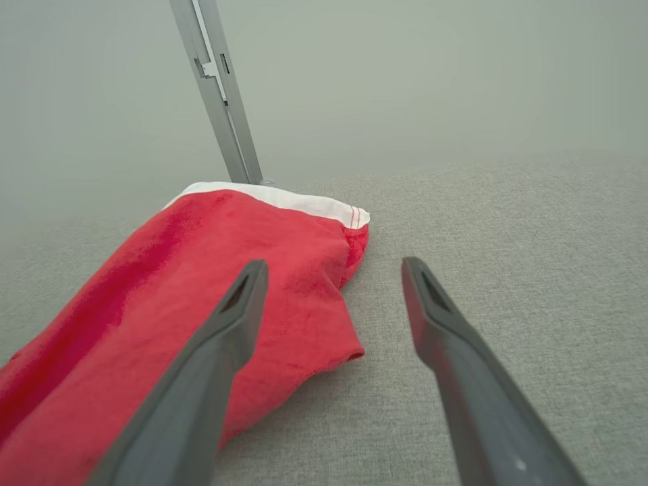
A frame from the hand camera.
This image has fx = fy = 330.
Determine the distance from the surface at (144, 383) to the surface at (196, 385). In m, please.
Approximately 0.099 m
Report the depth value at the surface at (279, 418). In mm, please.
Approximately 173 mm
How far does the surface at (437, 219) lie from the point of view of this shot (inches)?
Approximately 11.8 in
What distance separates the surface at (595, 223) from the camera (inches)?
Approximately 10.6 in
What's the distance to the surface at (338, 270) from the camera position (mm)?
Approximately 209 mm
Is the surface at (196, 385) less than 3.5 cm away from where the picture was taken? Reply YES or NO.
NO
